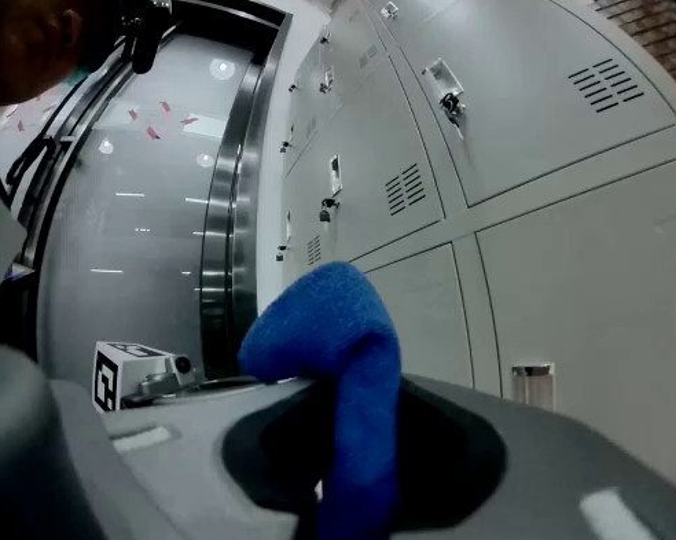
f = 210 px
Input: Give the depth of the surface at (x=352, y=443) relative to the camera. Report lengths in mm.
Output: ~73 mm.
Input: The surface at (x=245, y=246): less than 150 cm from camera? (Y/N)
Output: Y.
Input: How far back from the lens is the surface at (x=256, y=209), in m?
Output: ~0.740 m.
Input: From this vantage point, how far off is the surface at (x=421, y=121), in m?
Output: ~0.264 m.
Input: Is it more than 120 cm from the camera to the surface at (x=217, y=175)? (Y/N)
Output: N.
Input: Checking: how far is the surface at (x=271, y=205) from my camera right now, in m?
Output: ~0.766 m.
